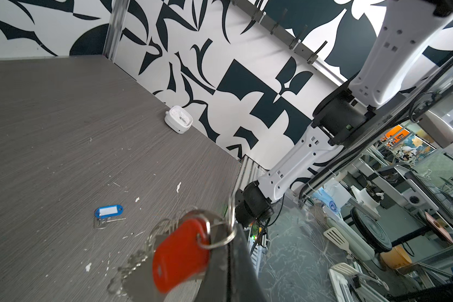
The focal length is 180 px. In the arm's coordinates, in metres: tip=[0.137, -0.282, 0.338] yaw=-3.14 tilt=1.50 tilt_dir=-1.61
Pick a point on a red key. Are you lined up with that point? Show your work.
Red key: pixel (182, 266)
Spot straight below the gripper: below the image
Gap right in the image: about -0.015 m
Gap up in the image: about -0.010 m, after correcting for the viewing angle (in raw pixels, the point is above the landing spot)
Image right, in the arm's axes = (cos(yaw), sin(yaw)) = (cos(-3.14), sin(-3.14)) = (-1.000, -0.002)
Image up, in the arm's axes = (-sin(yaw), cos(yaw)) = (0.002, -1.000)
Move = gap right * image right + gap up * image up = -0.015 * (-1.000, -0.002) + (-0.010) * (0.002, -1.000) = (0.015, 0.010) m
Goal = tip + move = (0.137, -0.282) + (0.015, 0.010) = (0.152, -0.272) m
Length of the move = sqrt(0.015^2 + 0.010^2) = 0.018 m
Lined up (within 0.02 m)? 0.018 < 0.02, so yes
